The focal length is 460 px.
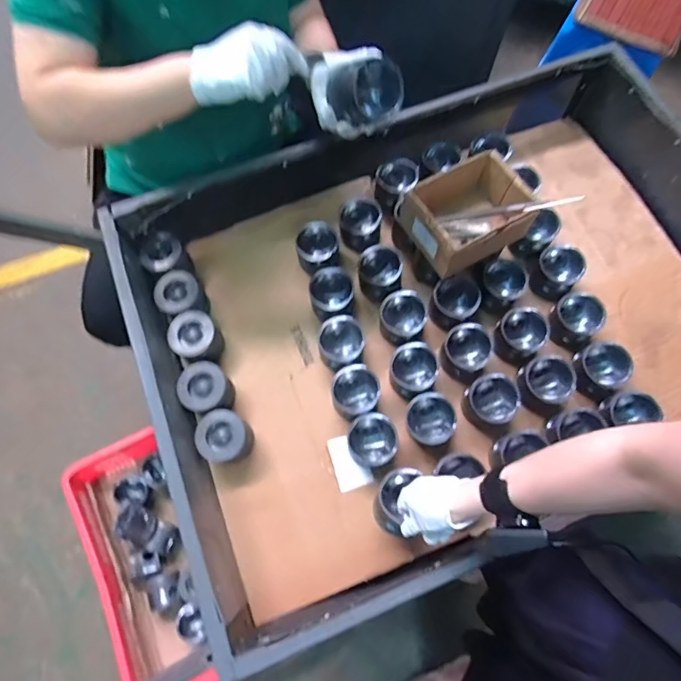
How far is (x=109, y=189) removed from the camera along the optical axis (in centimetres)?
92.5

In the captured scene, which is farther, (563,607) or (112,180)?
(112,180)

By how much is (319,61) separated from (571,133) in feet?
2.172

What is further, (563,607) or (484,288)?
(484,288)

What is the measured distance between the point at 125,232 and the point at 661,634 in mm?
913

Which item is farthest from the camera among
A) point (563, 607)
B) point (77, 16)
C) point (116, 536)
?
point (116, 536)

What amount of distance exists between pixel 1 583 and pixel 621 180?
5.906 feet

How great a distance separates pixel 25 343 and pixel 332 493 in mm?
1398

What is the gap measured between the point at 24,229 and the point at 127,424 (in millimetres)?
873

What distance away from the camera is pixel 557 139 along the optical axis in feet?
3.416

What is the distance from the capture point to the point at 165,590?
1156 millimetres

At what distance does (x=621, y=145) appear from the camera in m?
0.968

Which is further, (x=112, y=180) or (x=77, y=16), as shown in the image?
(x=112, y=180)

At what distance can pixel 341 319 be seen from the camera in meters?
0.845

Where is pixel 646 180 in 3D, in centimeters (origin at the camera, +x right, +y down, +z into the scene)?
(62.8, -32.9, 95.4)

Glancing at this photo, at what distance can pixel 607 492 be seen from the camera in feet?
1.400

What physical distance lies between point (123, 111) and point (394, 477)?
644mm

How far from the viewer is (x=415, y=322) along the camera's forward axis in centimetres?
85.9

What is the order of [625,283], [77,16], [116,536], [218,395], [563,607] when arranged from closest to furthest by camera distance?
1. [563,607]
2. [77,16]
3. [218,395]
4. [625,283]
5. [116,536]

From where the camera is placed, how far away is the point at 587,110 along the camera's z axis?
0.986 metres

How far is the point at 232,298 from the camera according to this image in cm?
92.5

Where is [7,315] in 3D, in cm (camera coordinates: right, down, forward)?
(-116.1, -8.7, 161.6)

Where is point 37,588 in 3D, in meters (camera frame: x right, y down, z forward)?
(-0.802, 0.655, 1.227)
